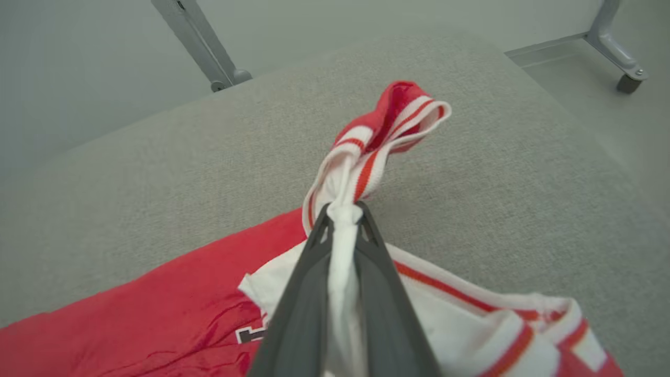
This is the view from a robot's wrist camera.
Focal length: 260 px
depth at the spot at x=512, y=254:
17 cm
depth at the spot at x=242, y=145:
28 cm
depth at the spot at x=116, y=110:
64 cm
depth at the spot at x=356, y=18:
58 cm
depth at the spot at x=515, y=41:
67 cm
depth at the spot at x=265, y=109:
31 cm
